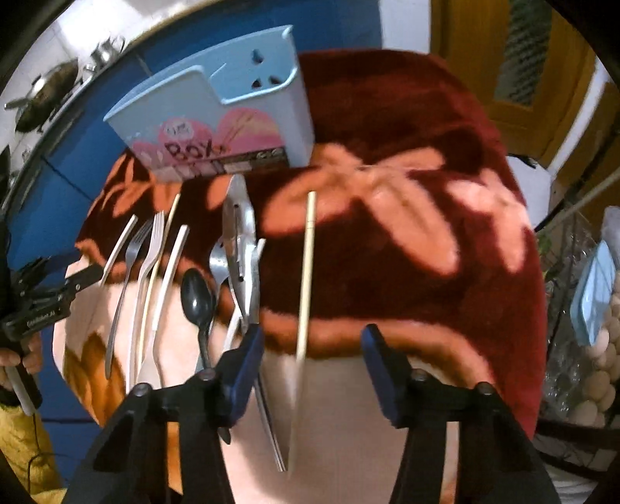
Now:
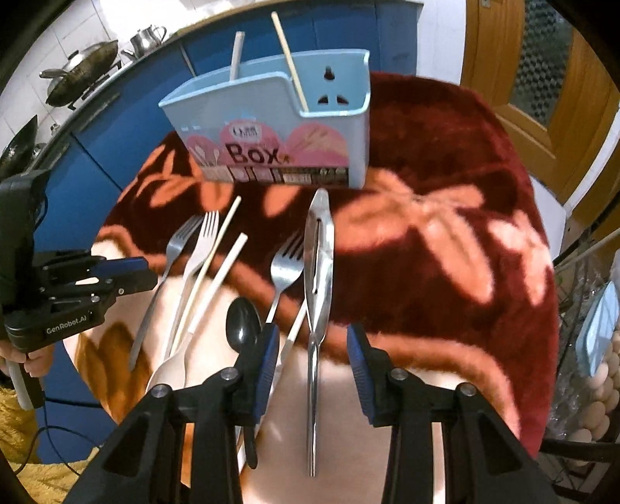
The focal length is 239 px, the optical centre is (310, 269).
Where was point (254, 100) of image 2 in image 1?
[178, 98]
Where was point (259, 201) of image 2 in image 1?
[202, 195]
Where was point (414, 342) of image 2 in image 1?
[361, 325]
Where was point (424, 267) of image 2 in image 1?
[371, 240]
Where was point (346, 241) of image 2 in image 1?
[284, 222]
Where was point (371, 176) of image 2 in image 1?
[317, 152]
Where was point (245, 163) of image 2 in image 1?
[187, 160]
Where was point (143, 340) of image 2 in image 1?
[114, 346]
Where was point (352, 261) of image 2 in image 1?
[291, 243]
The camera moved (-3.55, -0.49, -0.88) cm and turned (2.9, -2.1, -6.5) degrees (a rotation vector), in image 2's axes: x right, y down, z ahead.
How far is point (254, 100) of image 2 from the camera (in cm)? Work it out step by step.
Match in image 1: (178, 98)
Lens distortion: too large to triangulate
Depth by eye ≈ 13.6 cm
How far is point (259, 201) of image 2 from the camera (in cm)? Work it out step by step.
Match in image 1: (202, 195)
Lens distortion: too large to triangulate
Depth by eye ≈ 20.9 cm
